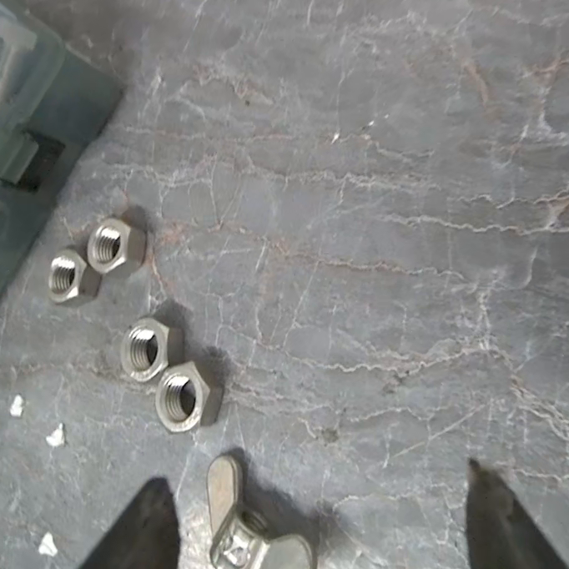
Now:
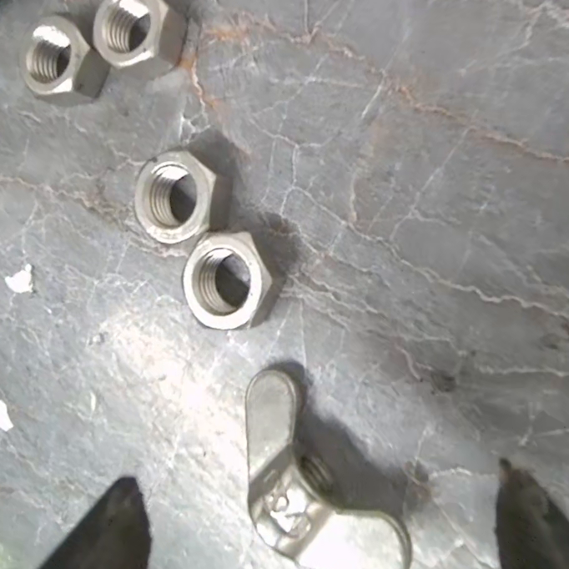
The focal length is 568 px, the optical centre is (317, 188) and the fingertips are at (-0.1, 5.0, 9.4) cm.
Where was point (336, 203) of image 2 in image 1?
[248, 329]
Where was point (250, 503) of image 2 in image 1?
[213, 554]
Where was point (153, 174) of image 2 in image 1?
[131, 337]
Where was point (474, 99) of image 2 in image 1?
[318, 242]
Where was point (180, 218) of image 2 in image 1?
[151, 362]
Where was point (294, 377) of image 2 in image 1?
[236, 457]
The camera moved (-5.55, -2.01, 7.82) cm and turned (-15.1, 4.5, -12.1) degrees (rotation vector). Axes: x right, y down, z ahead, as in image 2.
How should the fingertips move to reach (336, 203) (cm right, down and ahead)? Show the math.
In image 1: (248, 329)
Lens distortion: small
Corrected for the turn = (248, 329) rotated by (15.1, -4.5, 12.1) degrees = (193, 156)
Shift in x = 193 - 336 = -143 px
Pixels from centre = 193 - 317 = -124 px
Depth = (focal length * move right - pixels from centre * move ahead) / shift = (568 * (-5.55) - (-124) * 7.82) / (-143) = (-3152.4 - (-969.68)) / (-143) = -2182.72 / (-143) = 15.3 cm
Right of the camera = (x - centre x) * depth / focal length = (336 - 317) * 15.3 / 568 = 0.5 cm
Down from the camera = (y - centre y) * depth / focal length = (203 - 188) * 15.3 / 568 = 0.4 cm
Offset = (right, down, depth) - fingertips = (0.5, 0.4, 15.3) - (-0.1, 5.0, 9.4) = (0.6, -4.6, 5.9) cm
Is that point where the fingertips would close? no
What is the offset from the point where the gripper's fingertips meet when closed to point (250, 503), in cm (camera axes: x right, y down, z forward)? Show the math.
In image 1: (213, 554)
Lens distortion: small
Corrected for the turn = (213, 554) rotated by (15.1, -4.5, 12.1) degrees = (128, 345)
Shift in y = 345 - 503 = -158 px
Pixels from centre = 345 - 188 = 157 px
Depth = (focal length * move down - pixels from centre * move ahead) / shift = (568 * (-2.01) - 157 * 7.82) / (-158) = (-1141.68 - 1227.74) / (-158) = -2369.42 / (-158) = 15.0 cm
Right of the camera ~ -1.8 cm
Down from the camera ~ 7.8 cm
Offset = (right, down, depth) - fingertips = (-1.8, 7.8, 15.0) - (-0.1, 5.0, 9.4) = (-1.7, 2.8, 5.6) cm
Is that point where the fingertips would close? no
